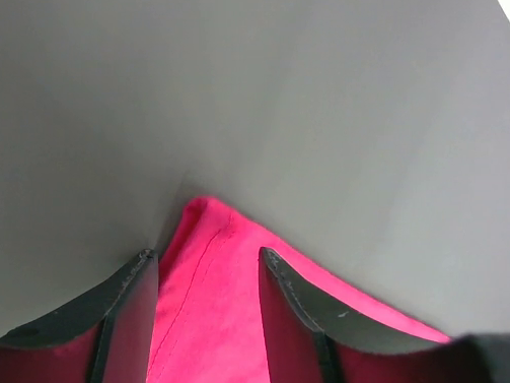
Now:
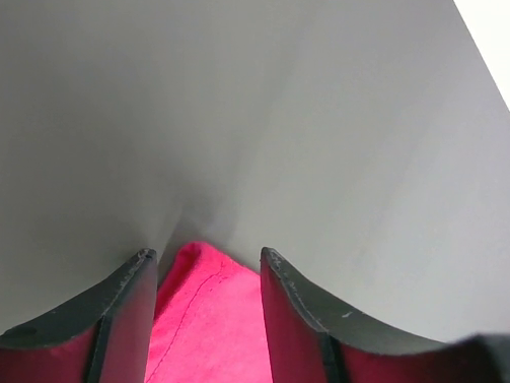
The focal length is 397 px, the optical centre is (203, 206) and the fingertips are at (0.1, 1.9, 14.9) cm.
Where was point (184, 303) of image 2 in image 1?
[193, 259]
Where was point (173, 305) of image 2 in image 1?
[183, 261]
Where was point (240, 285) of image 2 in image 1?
[252, 243]
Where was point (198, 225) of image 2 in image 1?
[202, 180]
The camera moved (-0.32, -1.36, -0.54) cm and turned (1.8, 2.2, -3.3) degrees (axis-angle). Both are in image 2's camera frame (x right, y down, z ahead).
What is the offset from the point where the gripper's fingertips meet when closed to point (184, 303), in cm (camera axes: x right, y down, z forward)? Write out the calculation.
Same point in image 1: (193, 259)
Lens distortion: small
With the camera's turn undone = (193, 259) rotated by (-1.8, -2.2, 3.3) degrees = (174, 271)
Shift in y = 271 - 303 = -32 px
Pixels from centre = 271 - 206 = 65 px
Depth = (focal length * move down - pixels from centre * move ahead) / shift = (397 * (-1.36) - 65 * (-0.54)) / (-32) = (-539.92 - (-35.1)) / (-32) = -504.82 / (-32) = 15.8 cm
Right of the camera = (x - centre x) * depth / focal length = (184 - 203) * 15.8 / 397 = -0.8 cm
Down from the camera = (y - centre y) * depth / focal length = (303 - 206) * 15.8 / 397 = 3.9 cm
From the fingertips = (right, down, depth) - fingertips = (-0.8, 3.9, 15.8) - (0.1, 1.9, 14.9) = (-0.9, 2.0, 0.9) cm
Between the fingers? no
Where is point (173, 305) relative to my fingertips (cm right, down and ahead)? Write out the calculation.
Same point in image 1: (183, 261)
Lens distortion: small
With the camera's turn undone = (183, 261) rotated by (-1.8, -2.2, 3.3) degrees = (164, 272)
Shift in y = 272 - 305 = -33 px
Pixels from centre = 272 - 206 = 66 px
Depth = (focal length * move down - pixels from centre * move ahead) / shift = (397 * (-1.36) - 66 * (-0.54)) / (-33) = (-539.92 - (-35.64)) / (-33) = -504.28 / (-33) = 15.3 cm
Right of the camera = (x - centre x) * depth / focal length = (173 - 203) * 15.3 / 397 = -1.2 cm
Down from the camera = (y - centre y) * depth / focal length = (305 - 206) * 15.3 / 397 = 3.8 cm
From the fingertips = (right, down, depth) - fingertips = (-1.2, 3.8, 15.3) - (0.1, 1.9, 14.9) = (-1.3, 1.9, 0.4) cm
Between the fingers? maybe
